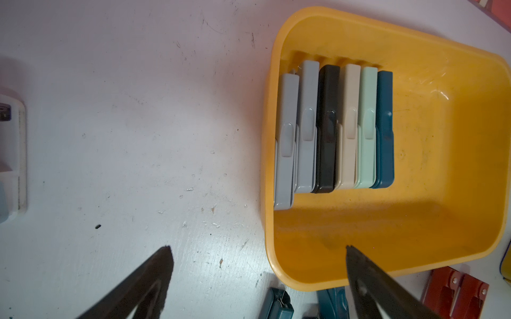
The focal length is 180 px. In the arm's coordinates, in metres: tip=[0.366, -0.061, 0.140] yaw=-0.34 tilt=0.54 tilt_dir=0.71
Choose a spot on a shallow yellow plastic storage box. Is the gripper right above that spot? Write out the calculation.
Shallow yellow plastic storage box: at (428, 223)
Going straight down, the gripper lands at: (227, 200)
Gap right in the picture ≈ 0.319 m
Gap up in the picture ≈ -0.055 m
Picture right, in the arm's axes = (cos(yaw), sin(yaw)) = (cos(-0.34), sin(-0.34)) = (0.943, -0.333)
Picture up, in the arm's axes = (-sin(yaw), cos(yaw)) = (0.333, 0.943)
Move = gap right × picture right + gap up × picture up = 0.319 × (0.943, -0.333) + (-0.055) × (0.333, 0.943) = (0.283, -0.158) m
Goal = tip + move = (0.366, -0.061) + (0.283, -0.158) = (0.649, -0.219) m
Distance to move = √(0.283² + (-0.158)²) = 0.324 m
Lined up (within 0.02 m)? 0.324 ≥ 0.02, so no
